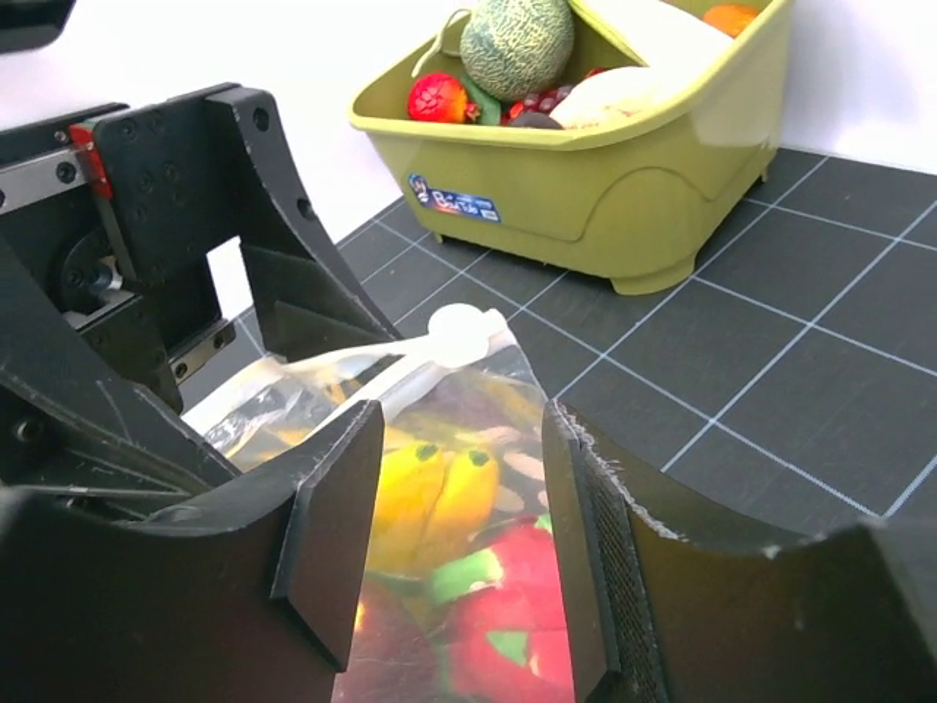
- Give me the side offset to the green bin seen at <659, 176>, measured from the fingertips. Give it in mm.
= 134 right
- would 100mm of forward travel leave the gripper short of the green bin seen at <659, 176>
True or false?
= True.
